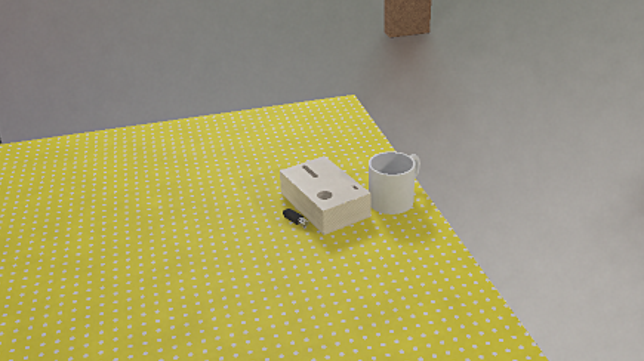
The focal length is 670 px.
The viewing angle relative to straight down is 58 degrees.
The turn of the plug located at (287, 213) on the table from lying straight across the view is 46 degrees.
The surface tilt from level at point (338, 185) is 1 degree.
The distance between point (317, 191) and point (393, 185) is 5 inches.
